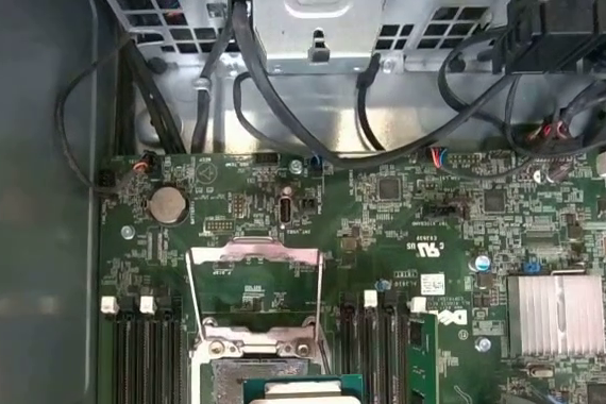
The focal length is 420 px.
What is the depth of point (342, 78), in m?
0.253
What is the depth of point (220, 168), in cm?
23.8
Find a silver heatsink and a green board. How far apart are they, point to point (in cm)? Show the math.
Silver heatsink: at (556, 316), depth ≈ 21.5 cm
Green board: at (401, 231), depth ≈ 23.3 cm
Difference across the image ≈ 8.8 cm
Depth difference = 23.3 − 21.5 = 1.8 cm
Straight-line distance = √(difference across the image² + depth difference²) = √(8.8² + 1.8²) = 9.0 cm
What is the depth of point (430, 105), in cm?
25.1
